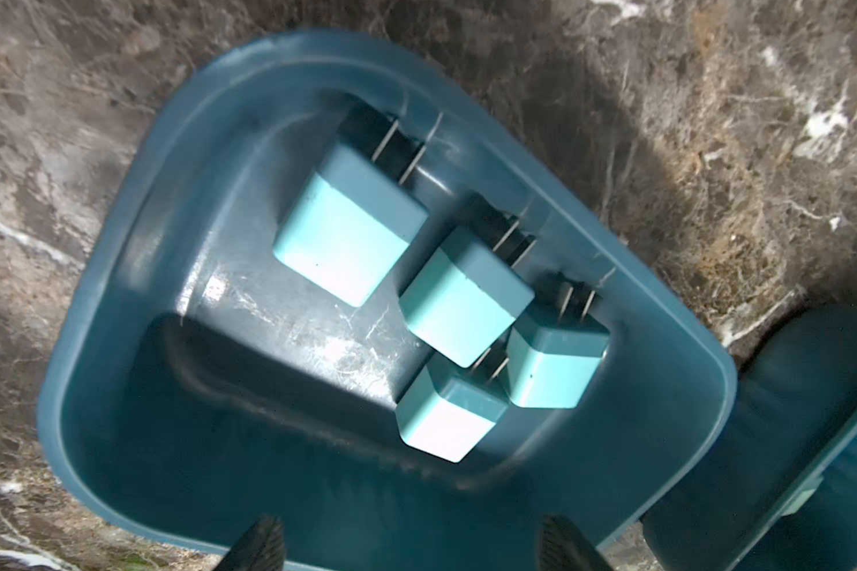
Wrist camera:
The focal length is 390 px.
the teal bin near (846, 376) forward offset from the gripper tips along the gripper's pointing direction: 110 millimetres.
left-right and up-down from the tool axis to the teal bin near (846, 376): Right by 238 millimetres; down by 34 millimetres.
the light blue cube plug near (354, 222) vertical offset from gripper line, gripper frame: Up by 54 millimetres.
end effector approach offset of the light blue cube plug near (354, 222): 72 millimetres.
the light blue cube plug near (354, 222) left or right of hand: Left.
